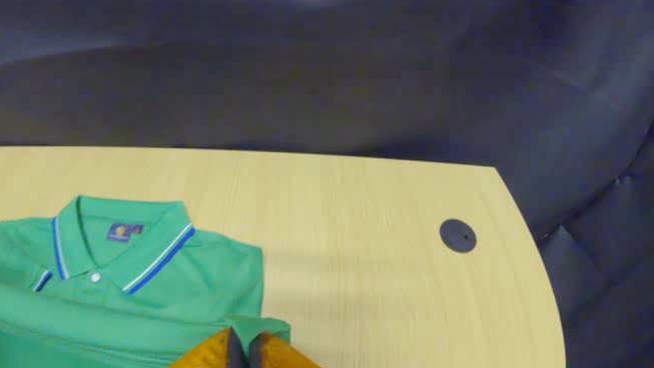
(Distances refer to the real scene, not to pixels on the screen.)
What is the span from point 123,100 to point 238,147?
180 mm

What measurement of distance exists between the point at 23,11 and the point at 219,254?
0.431 meters

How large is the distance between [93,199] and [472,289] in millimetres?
480

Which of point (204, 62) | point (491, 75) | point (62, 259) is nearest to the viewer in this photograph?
point (62, 259)

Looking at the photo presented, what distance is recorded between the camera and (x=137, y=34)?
0.280 meters

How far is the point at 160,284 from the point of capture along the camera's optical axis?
10.86 inches

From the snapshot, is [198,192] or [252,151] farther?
[252,151]

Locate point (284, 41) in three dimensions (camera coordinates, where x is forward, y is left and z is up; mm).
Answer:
(322, 37, 177)

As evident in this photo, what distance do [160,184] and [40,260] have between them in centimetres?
19.4

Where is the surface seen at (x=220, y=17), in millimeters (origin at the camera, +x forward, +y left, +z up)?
(286, 100, 202)

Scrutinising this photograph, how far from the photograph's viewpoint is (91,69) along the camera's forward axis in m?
0.297

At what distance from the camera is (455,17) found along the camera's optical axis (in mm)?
309

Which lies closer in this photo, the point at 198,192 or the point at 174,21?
the point at 174,21

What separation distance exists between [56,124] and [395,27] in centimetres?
48.9

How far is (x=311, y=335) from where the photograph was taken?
26.8 centimetres

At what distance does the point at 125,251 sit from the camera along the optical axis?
0.286m

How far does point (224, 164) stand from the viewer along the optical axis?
425 mm

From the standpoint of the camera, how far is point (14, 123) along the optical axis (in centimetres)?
32.0

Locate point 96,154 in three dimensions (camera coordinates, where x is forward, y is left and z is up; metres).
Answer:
(0.393, 0.342, 0.054)

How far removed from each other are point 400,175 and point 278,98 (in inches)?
8.37

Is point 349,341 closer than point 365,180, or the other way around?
point 349,341

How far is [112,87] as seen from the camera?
12.85 inches

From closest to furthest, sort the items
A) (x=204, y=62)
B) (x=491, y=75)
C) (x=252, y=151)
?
(x=204, y=62) → (x=491, y=75) → (x=252, y=151)
